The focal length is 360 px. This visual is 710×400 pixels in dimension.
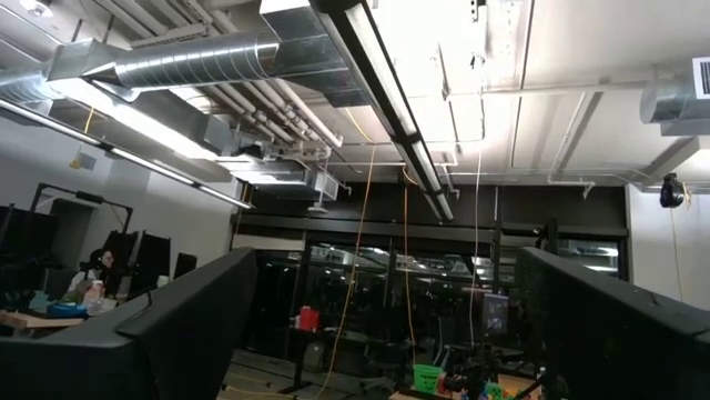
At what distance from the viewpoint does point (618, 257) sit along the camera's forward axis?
12.914 feet

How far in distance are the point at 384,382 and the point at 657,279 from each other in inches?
123.05

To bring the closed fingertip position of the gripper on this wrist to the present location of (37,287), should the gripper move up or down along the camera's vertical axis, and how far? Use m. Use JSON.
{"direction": "down", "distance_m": 0.705}

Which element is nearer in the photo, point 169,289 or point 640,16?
point 169,289

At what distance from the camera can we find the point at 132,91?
9.559ft

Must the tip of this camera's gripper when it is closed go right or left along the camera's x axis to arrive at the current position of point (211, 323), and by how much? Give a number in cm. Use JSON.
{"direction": "left", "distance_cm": 4.3}

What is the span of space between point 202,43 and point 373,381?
4063 mm

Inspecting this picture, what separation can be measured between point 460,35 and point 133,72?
7.430ft

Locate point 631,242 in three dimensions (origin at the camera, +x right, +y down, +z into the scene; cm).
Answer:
(284.6, 40.7, 368.4)

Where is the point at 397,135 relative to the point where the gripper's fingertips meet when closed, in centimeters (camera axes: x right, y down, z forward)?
(24.6, -45.2, 216.9)

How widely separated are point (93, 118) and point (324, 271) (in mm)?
3277

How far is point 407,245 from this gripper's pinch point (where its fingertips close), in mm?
4701

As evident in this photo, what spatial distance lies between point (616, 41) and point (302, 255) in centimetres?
423.2

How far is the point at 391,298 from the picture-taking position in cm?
454.1

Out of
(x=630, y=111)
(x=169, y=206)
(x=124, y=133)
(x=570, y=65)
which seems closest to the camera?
(x=570, y=65)

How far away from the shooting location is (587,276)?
82 millimetres

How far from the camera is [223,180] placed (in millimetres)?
5302

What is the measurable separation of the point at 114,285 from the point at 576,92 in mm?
4365

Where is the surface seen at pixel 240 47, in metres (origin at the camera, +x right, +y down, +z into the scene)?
(-0.692, -0.923, 2.115)

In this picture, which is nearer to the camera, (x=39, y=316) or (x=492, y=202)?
(x=39, y=316)

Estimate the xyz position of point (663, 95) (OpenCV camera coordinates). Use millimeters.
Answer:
(1896, -669, 2196)

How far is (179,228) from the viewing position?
4956mm

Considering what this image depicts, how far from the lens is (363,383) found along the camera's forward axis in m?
4.436

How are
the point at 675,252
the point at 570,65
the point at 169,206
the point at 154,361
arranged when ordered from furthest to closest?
the point at 169,206 > the point at 675,252 > the point at 570,65 > the point at 154,361

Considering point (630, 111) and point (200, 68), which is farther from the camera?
point (630, 111)

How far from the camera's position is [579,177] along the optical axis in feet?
13.228

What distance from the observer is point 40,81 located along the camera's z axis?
2976 mm
